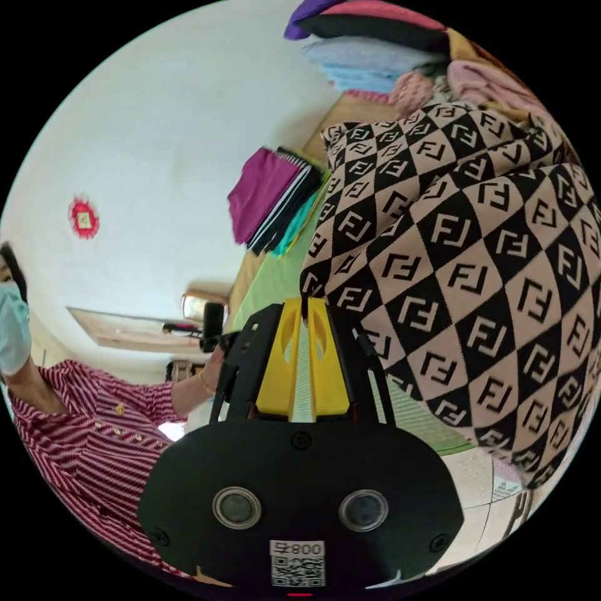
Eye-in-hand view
**Is pixel (285, 456) nearer the camera than pixel (233, 246) is? Answer yes or no.**
Yes

**Please tell me the depth of pixel (292, 432) as seen from the camera. (in inches)**
I'd estimate 1.8 inches.

**For this photo, is pixel (327, 380) or pixel (263, 427) closer to the camera?**
The nearer one is pixel (263, 427).

**When you look at this photo, can you tell me which of the two, pixel (287, 432) or pixel (337, 377), is positioned farther away from the camera that took it?**
The more distant is pixel (337, 377).

**I need the actual distance from pixel (233, 246) to pixel (327, 380), not the on-screen one. (in inches)**
It's about 44.7 inches.

